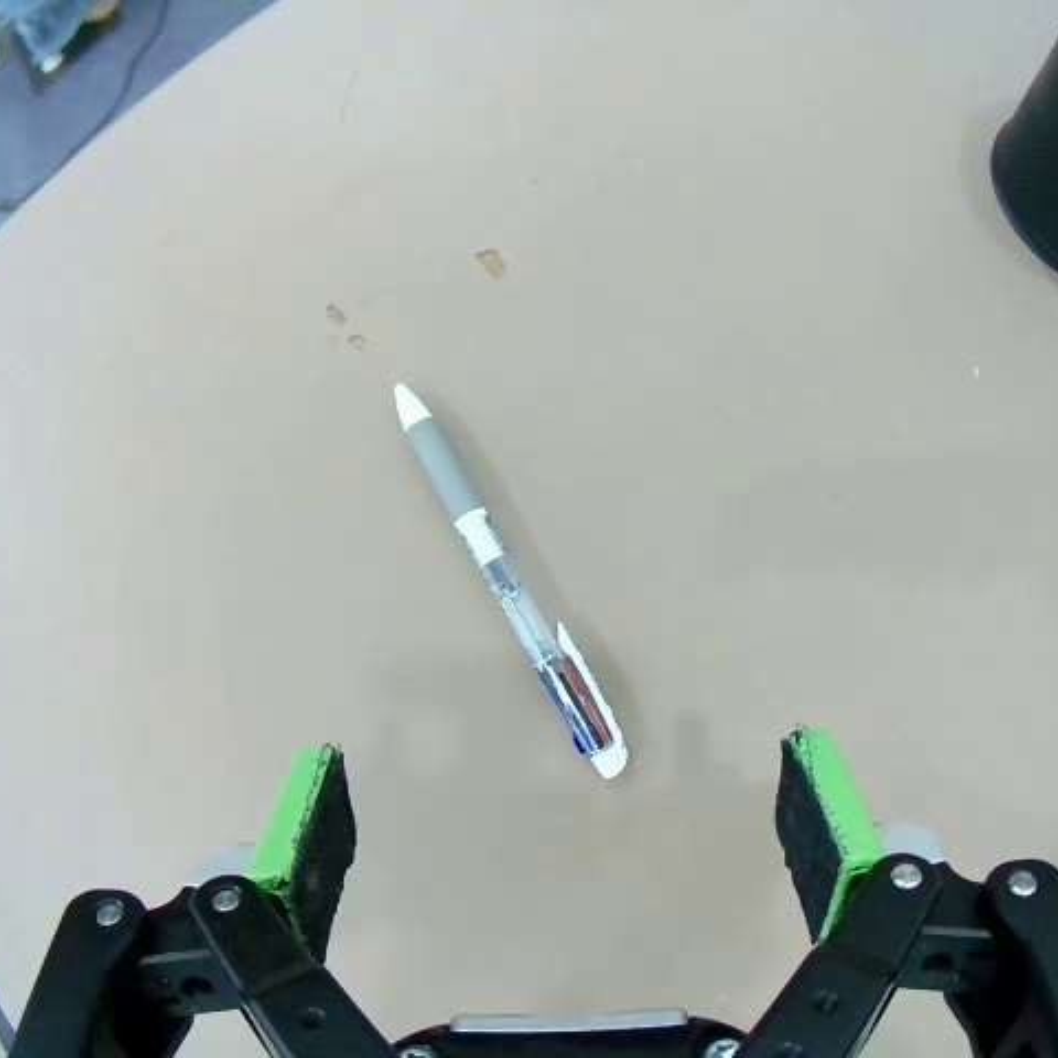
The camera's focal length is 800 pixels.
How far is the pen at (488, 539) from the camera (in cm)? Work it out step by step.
True size ≈ 13.9 cm
Opposite edges: (402, 384), (618, 771)
Size in pixels = √((618 - 402)² + (771 - 384)²) = 443 px
Depth = focal length × true size / size in pixels = 800 × 13.9 / 443 = 25.1 cm
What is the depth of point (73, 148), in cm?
133.9
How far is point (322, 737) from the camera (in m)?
0.251
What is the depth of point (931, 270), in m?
0.240
